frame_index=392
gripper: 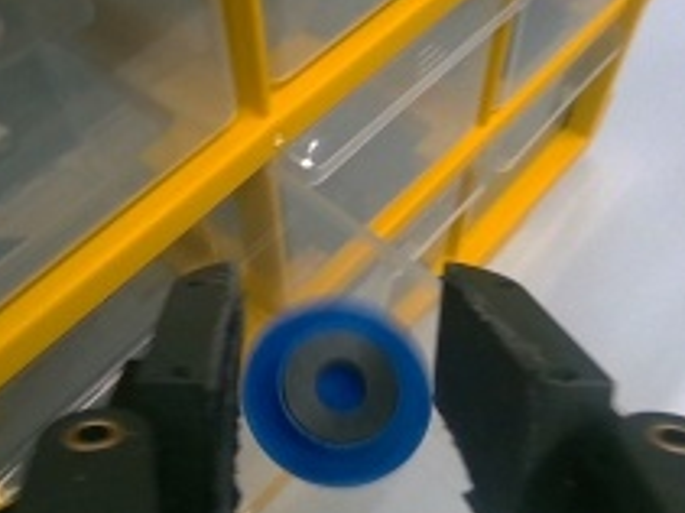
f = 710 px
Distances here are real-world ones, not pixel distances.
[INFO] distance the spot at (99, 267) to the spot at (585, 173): 14.4 inches.
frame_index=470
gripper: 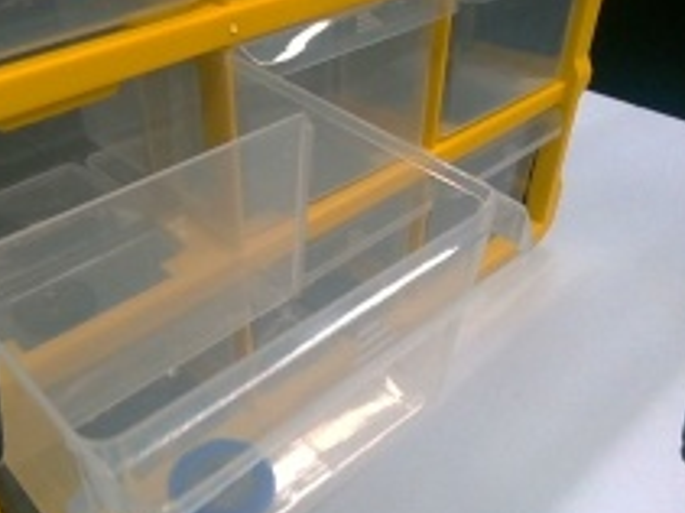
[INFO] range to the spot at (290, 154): 8.4 inches.
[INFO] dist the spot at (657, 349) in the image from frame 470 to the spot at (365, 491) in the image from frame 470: 7.9 inches.
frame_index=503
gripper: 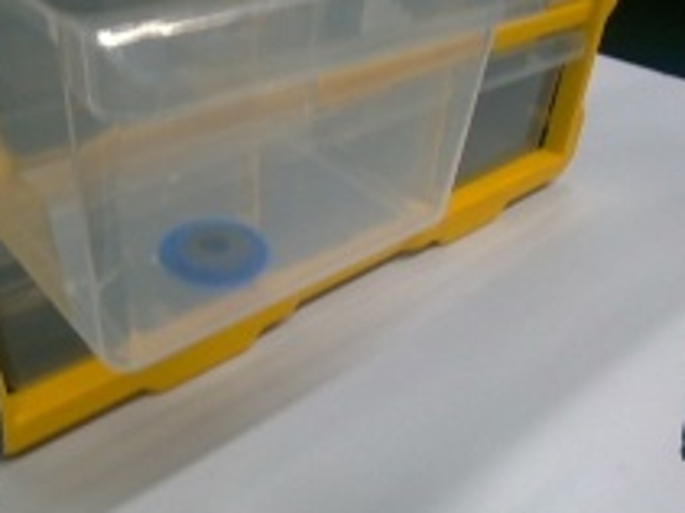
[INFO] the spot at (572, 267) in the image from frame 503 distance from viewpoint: 16.1 inches.
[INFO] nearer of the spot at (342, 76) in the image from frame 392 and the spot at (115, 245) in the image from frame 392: The spot at (115, 245) in the image from frame 392.
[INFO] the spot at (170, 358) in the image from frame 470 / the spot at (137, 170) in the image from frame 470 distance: 2.5 inches.
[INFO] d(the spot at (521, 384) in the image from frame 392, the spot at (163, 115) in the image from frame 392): 4.1 inches.
